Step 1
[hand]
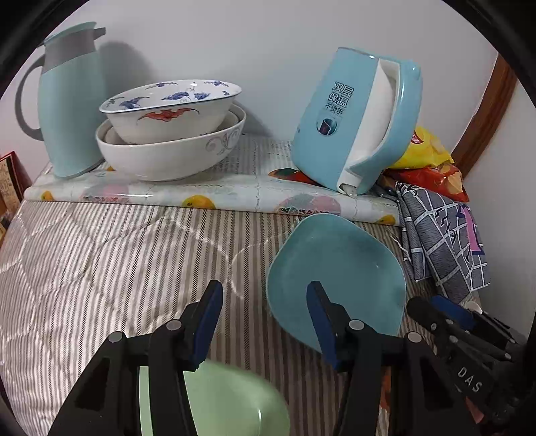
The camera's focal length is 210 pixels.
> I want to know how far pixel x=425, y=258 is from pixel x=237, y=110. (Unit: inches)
In the real scene, pixel x=425, y=258 and pixel x=237, y=110 are separated by 12.7 in, point to point.
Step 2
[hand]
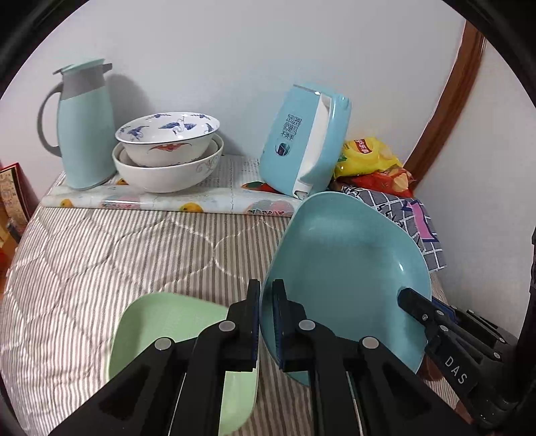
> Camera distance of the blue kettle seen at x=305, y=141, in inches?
The blue kettle seen at x=305, y=141 is at a depth of 11.8 in.
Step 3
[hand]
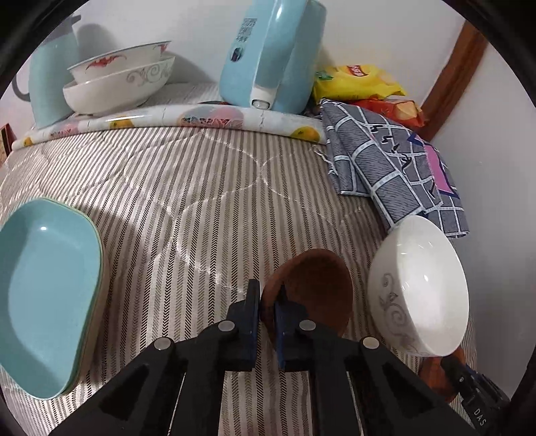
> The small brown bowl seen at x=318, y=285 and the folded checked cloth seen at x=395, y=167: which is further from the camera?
Comparing the folded checked cloth seen at x=395, y=167 and the small brown bowl seen at x=318, y=285, the more distant object is the folded checked cloth.
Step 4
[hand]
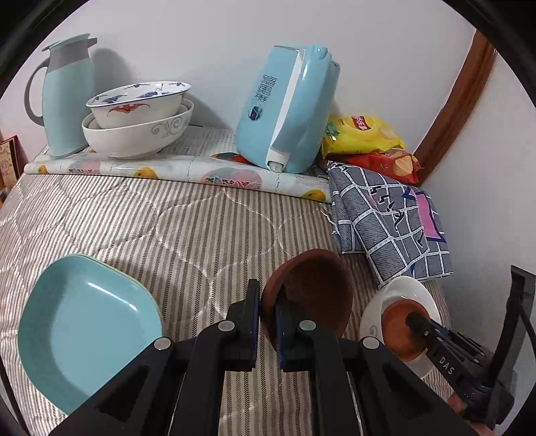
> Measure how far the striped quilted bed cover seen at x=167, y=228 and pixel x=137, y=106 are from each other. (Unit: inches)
The distance separating the striped quilted bed cover seen at x=167, y=228 and pixel x=137, y=106 is roughly 6.6 in.
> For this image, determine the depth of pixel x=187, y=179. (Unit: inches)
In this image, the depth of pixel x=187, y=179 is roughly 10.2 in.
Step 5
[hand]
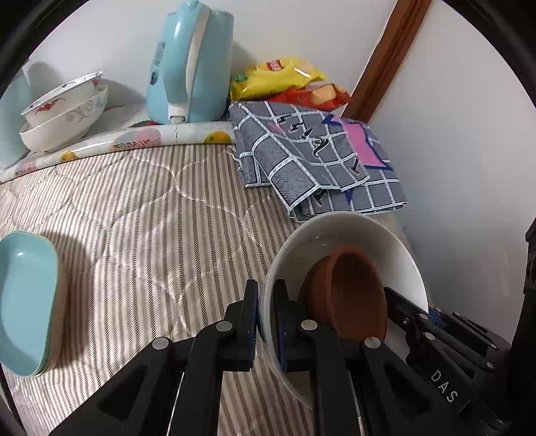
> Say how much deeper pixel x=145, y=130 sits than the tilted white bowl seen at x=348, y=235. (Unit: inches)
The depth gap between the tilted white bowl seen at x=348, y=235 and the farther pixel x=145, y=130 is 3.6 in.
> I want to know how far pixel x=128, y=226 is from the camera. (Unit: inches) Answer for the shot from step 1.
In camera coordinates, pixel x=128, y=226 has a depth of 7.6 in.
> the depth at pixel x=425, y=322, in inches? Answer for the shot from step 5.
The camera sees pixel x=425, y=322 at a depth of 3.3 in.
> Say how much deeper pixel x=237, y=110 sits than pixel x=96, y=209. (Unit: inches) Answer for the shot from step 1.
The depth gap between pixel x=96, y=209 and the farther pixel x=237, y=110 is 2.0 in.
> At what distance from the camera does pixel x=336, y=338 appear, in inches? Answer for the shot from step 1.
The distance from the camera to pixel x=336, y=338 is 2.8 in.
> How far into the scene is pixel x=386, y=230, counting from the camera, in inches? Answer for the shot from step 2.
From the lens, pixel x=386, y=230 is about 6.4 in away.
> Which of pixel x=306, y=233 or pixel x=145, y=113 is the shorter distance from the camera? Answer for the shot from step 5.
When pixel x=306, y=233 and pixel x=145, y=113 are compared by distance to the camera, the closer is pixel x=306, y=233.
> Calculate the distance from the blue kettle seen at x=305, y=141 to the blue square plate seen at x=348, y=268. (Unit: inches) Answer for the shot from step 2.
The real-world distance between the blue kettle seen at x=305, y=141 and the blue square plate seen at x=348, y=268 is approximately 8.7 in.
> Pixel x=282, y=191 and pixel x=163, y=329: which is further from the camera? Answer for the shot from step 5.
Comparing how far pixel x=282, y=191 and pixel x=163, y=329 are from the camera, the farther is pixel x=282, y=191.
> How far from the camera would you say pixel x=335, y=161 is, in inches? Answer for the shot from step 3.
Looking through the camera, pixel x=335, y=161 is about 8.5 in away.
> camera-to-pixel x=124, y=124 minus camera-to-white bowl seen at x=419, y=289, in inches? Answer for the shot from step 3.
The range offset of pixel x=124, y=124 beyond the white bowl seen at x=419, y=289 is 1.5 in.
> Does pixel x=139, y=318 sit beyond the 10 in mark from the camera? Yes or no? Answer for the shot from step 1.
no
